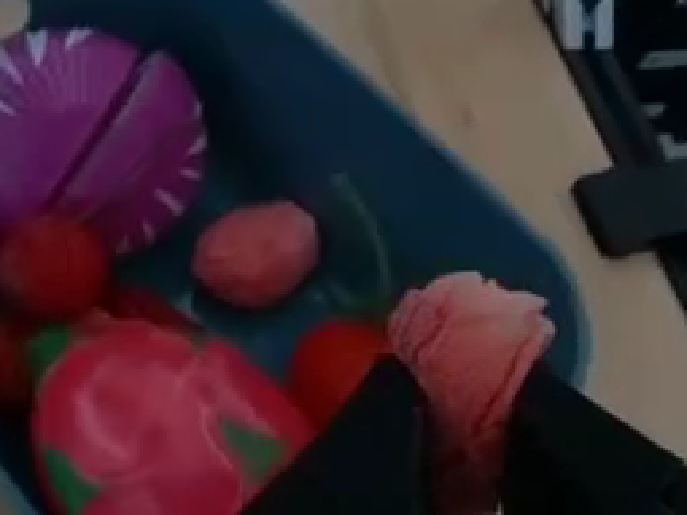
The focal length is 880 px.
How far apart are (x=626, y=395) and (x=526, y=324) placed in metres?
0.138

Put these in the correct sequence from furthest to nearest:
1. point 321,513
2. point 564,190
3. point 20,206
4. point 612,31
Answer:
point 612,31 > point 564,190 > point 20,206 > point 321,513

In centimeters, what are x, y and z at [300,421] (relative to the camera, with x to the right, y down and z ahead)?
(-0.8, 3.1, 16.4)

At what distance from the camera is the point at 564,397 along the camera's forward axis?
0.300ft

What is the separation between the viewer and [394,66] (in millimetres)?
276

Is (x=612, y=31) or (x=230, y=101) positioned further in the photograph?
(x=612, y=31)

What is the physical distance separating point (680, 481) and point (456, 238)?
4.62 inches

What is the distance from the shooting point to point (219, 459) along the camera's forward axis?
0.497 feet

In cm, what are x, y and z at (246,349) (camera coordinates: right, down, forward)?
(-2.3, 2.2, 20.8)

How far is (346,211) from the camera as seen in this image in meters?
0.207

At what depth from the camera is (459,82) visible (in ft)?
0.907

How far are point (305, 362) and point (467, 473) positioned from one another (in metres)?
0.091

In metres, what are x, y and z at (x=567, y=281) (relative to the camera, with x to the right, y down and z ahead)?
(0.043, 0.005, 0.167)

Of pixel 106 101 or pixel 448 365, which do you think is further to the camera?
pixel 106 101

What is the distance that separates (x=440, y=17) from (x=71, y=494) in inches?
7.94

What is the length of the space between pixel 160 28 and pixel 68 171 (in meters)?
0.054

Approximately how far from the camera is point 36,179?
0.185m

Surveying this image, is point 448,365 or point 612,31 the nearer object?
point 448,365

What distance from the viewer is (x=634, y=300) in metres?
0.242

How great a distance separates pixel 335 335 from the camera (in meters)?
0.187

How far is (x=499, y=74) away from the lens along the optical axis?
0.281 meters

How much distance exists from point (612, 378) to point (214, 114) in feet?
0.407

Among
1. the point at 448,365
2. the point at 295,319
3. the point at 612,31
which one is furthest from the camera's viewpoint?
the point at 612,31
